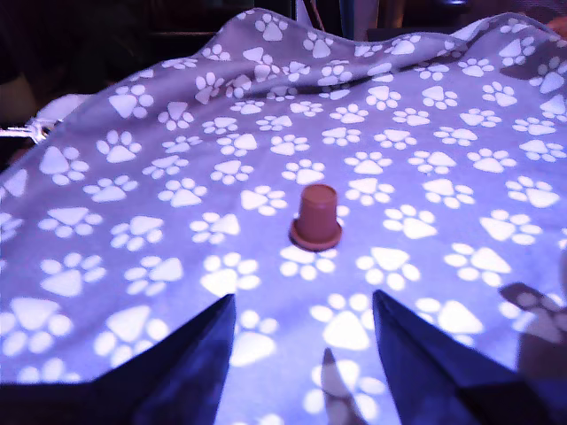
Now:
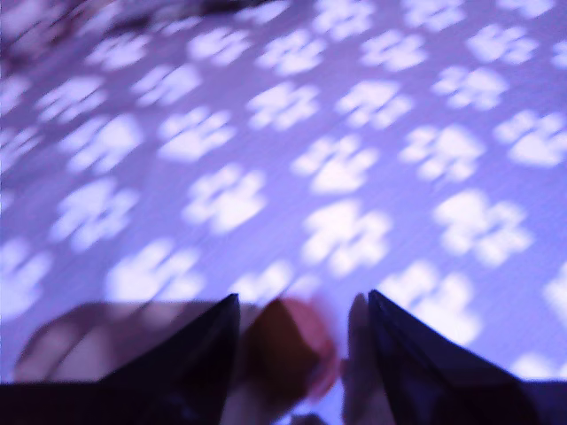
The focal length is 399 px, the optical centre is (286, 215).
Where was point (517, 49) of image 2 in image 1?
[490, 120]
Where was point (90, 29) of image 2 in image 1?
[235, 94]
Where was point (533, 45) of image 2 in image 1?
[498, 120]
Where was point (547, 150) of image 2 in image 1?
[499, 164]
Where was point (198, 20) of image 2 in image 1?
[294, 97]
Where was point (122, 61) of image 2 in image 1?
[250, 111]
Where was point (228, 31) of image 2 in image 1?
[311, 102]
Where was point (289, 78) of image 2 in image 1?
[345, 125]
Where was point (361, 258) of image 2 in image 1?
[378, 199]
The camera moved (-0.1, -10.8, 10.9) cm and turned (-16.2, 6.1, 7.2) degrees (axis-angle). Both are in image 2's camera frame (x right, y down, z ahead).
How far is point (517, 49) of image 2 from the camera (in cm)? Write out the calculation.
In image 1: (490, 120)
Lens distortion: small
With the camera's turn undone = (490, 120) rotated by (16.2, -6.1, -7.2) degrees = (439, -29)
Parallax in x = 439 - 517 = -78 px
Pixels from centre = 439 - 286 = 153 px
Depth = (focal length · move right - pixels from centre · move ahead) / parallax = (399 · (-0.1) - 153 · 10.9) / (-78) = (-39.9 - 1667.7) / (-78) = -1707.6 / (-78) = 21.9 cm
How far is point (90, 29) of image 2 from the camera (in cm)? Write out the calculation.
In image 1: (235, 94)
Lens distortion: small
With the camera's turn undone = (235, 94) rotated by (16.2, -6.1, -7.2) degrees = (155, -37)
Parallax in y = -37 - 29 = -66 px
Pixels from centre = -37 - 215 = -252 px
Depth = (focal length · move down - pixels from centre · move ahead) / parallax = (399 · (-10.8) - (-252) · 10.9) / (-66) = (-4309.2 - (-2746.8)) / (-66) = -1562.4 / (-66) = 23.7 cm
